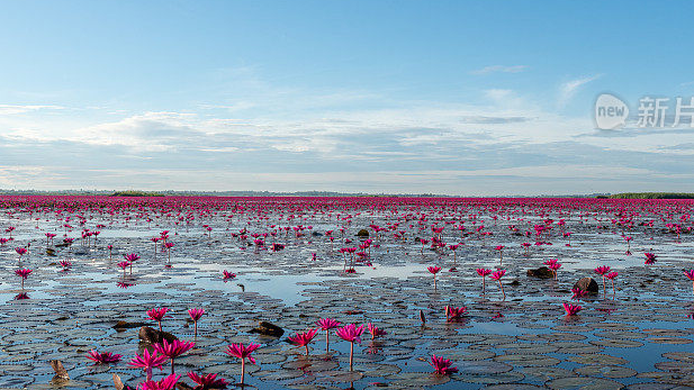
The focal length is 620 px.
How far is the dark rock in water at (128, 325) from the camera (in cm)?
762.9
